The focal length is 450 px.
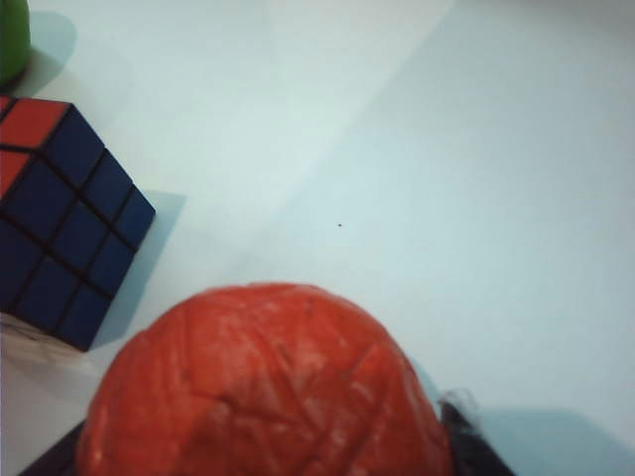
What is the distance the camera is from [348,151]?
0.602ft

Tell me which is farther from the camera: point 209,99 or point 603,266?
point 209,99

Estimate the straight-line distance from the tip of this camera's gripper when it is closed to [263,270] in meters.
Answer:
0.071

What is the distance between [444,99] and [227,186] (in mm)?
98

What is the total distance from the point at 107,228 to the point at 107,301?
0.026 metres

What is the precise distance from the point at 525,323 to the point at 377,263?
0.165 ft

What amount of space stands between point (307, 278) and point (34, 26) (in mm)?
226

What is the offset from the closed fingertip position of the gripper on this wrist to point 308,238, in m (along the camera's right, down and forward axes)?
(0.003, -0.036, 0.070)

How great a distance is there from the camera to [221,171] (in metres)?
0.186

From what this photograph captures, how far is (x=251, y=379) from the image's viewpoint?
0.069 metres

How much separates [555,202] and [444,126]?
5.2cm

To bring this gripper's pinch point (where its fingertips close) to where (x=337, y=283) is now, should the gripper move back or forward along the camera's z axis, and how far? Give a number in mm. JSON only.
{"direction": "forward", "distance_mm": 59}

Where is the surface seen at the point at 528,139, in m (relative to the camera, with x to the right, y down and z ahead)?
(0.080, -0.038, 0.176)

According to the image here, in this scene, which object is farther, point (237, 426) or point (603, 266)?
point (603, 266)

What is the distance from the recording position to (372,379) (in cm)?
7.3

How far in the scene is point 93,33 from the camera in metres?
0.242

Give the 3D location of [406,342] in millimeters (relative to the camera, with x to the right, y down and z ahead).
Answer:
(26, 34, 143)

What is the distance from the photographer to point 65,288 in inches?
5.31

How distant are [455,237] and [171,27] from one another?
0.185 meters

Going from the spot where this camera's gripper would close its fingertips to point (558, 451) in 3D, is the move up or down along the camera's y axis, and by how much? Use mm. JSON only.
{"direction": "down", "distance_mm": 22}

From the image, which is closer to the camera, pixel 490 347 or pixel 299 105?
pixel 490 347

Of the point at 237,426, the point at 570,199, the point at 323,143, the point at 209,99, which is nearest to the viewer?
the point at 237,426

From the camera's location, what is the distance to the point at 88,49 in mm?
236

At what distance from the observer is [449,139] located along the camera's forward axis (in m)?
0.181

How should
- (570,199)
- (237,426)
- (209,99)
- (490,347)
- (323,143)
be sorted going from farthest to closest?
(209,99) > (323,143) > (570,199) > (490,347) > (237,426)

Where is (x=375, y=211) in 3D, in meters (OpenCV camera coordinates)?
(0.019, -0.009, 0.168)

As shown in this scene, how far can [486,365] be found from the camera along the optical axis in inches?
5.38
